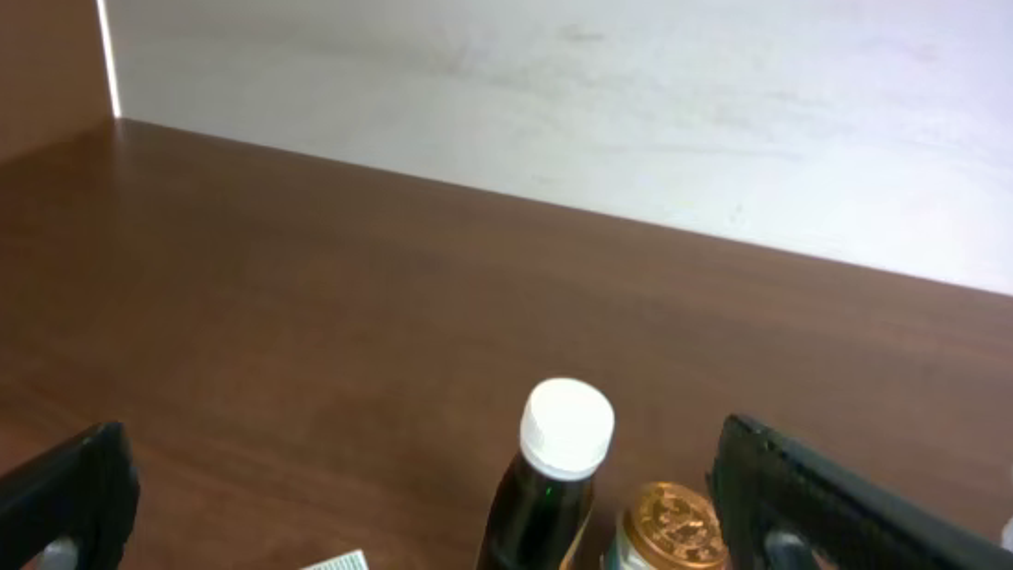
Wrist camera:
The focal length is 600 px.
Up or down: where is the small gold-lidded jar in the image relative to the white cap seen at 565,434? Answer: Down.
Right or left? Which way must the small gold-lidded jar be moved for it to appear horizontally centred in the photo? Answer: Left.
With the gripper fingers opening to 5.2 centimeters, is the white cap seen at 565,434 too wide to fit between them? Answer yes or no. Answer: No.
